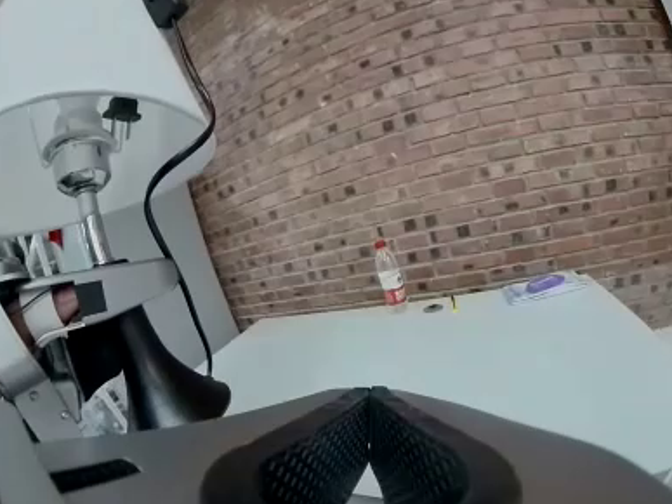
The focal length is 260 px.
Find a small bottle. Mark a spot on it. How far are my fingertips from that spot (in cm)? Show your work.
Where the fingertips would meet: pixel (354, 383), depth: about 10.7 cm
Small bottle: pixel (388, 271), depth: about 75.0 cm
Ahead = object depth - fingertip depth = 75.0 - 10.7 = 64.3 cm
Right of the fingertips: about 5.6 cm
Down from the fingertips: about -1.7 cm
Total distance = sqrt(ahead^2 + right^2 + down^2) = sqrt(64.3^2 + 5.6^2 + (-1.7)^2) = 64.6 cm
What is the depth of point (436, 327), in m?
0.65
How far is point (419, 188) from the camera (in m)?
0.87
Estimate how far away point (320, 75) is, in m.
0.84
